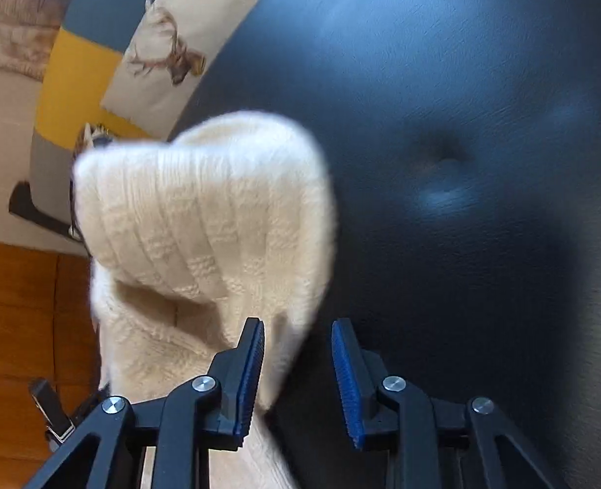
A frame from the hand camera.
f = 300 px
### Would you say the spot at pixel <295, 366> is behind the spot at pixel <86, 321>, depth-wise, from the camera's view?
no

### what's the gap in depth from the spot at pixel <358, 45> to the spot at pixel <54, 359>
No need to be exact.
roughly 86 cm

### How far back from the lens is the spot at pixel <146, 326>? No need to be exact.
roughly 16 cm

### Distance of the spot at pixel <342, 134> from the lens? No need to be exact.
roughly 15 cm

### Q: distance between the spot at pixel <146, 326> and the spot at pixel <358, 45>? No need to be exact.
roughly 21 cm

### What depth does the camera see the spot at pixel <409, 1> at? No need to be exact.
roughly 13 cm

